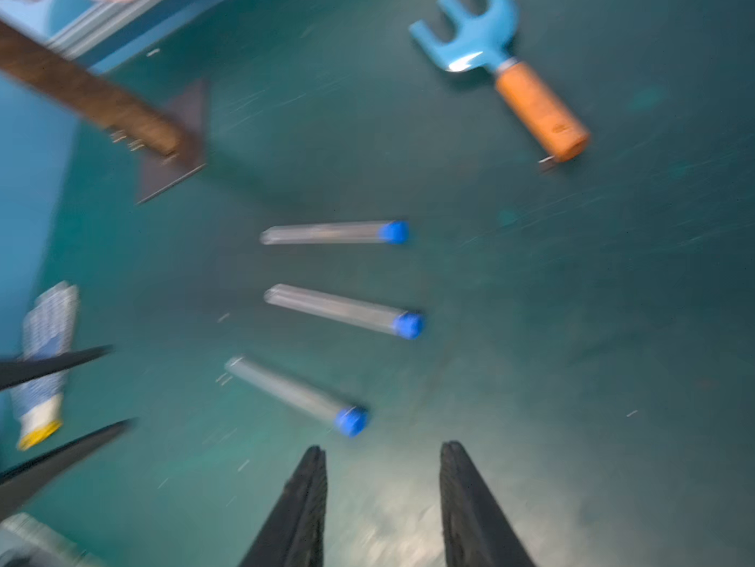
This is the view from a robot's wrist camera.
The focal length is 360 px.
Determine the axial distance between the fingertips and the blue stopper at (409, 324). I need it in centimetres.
~17.5 cm.
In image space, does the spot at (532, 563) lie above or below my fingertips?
Below.
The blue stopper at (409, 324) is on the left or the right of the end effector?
Right.
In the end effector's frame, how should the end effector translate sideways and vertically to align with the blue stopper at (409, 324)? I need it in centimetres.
Right 2.5 cm and down 8.1 cm.
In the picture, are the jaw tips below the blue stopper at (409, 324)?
Yes.
